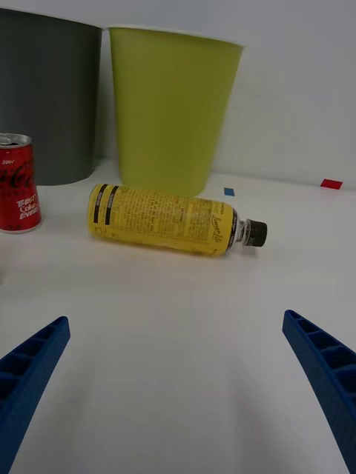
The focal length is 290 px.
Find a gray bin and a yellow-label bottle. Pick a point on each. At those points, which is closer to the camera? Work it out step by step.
Gray bin: at (46, 97), depth ≈ 39.7 cm
Yellow-label bottle: at (173, 220), depth ≈ 31.9 cm
Comparison: 31.9 < 39.7
Closer: yellow-label bottle
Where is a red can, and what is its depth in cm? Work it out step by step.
Location: (18, 184)
Edges: (20, 135), (20, 231)
Size in the image = 231 - 135 = 96 px
True size ≈ 11.0 cm
Depth = focal length * true size / size in the image = 290 * 11.0 / 96 = 33.2 cm
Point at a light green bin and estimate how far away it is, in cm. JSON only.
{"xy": [173, 107], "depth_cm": 40.3}
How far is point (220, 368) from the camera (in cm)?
22.4
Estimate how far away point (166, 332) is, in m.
0.247
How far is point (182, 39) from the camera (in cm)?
34.9
